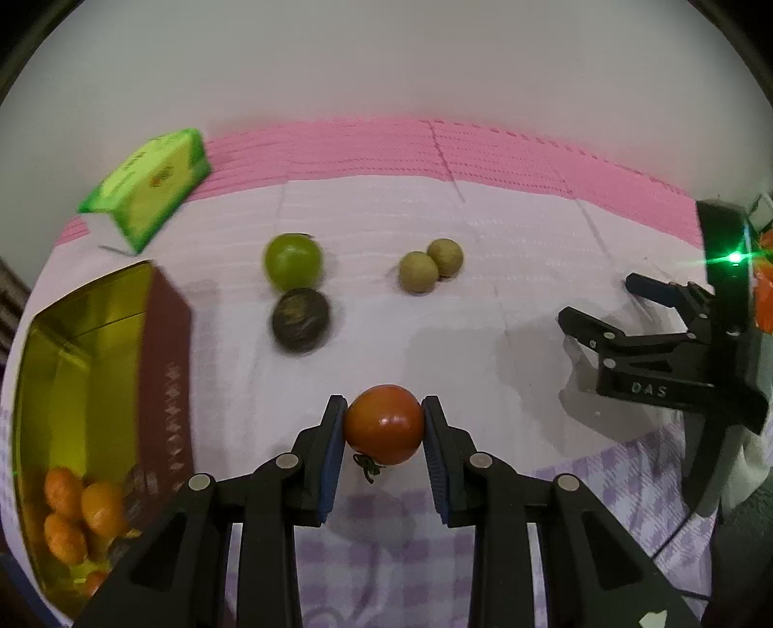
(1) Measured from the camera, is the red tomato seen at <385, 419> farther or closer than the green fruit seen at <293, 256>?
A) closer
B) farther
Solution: A
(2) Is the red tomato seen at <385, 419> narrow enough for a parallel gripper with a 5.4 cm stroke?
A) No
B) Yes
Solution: B
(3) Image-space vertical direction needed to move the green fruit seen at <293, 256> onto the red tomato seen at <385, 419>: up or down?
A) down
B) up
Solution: A
